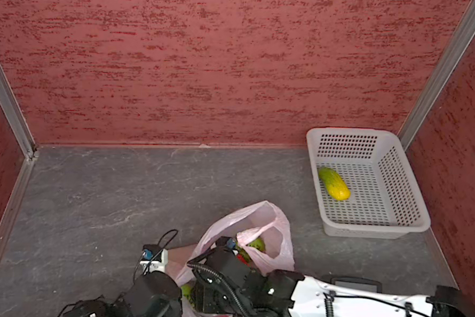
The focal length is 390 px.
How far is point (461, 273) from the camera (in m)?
0.995
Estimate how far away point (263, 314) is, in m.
0.585
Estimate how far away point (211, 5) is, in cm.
90.5
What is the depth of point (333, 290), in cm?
54.4
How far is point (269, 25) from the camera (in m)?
0.953
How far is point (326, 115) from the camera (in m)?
1.181
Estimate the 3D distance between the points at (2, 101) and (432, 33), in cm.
117.2
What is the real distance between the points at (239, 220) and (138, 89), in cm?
52.3
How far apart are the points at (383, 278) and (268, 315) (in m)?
0.523
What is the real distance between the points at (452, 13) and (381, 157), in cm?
41.2
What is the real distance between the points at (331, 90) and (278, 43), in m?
0.230
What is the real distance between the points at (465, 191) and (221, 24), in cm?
74.0
